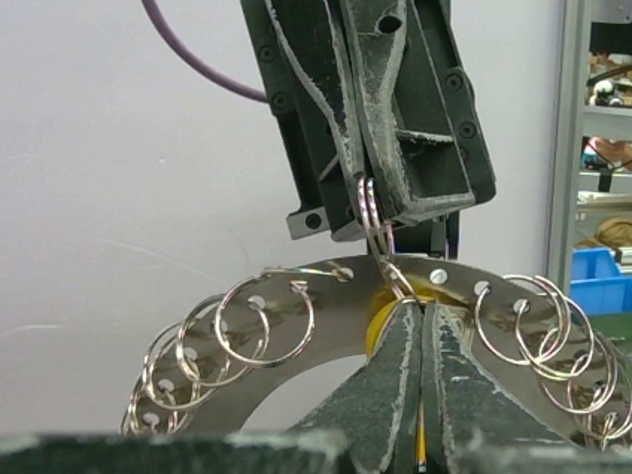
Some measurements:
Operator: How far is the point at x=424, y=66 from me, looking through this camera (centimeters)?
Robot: 22.8
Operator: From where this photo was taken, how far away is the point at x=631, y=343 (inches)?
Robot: 38.8
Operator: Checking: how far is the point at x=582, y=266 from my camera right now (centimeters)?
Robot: 110.9
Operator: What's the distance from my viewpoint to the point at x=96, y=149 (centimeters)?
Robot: 79.9
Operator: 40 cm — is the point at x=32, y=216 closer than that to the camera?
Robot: no
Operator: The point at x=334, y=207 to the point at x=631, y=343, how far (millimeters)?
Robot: 926
